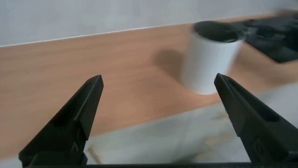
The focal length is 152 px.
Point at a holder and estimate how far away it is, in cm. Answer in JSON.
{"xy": [210, 60], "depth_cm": 42.7}
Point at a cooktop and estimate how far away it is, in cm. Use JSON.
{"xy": [274, 40], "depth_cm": 84.9}
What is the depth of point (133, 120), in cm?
45.3
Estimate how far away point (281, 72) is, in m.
0.641
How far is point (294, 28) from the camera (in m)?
0.973
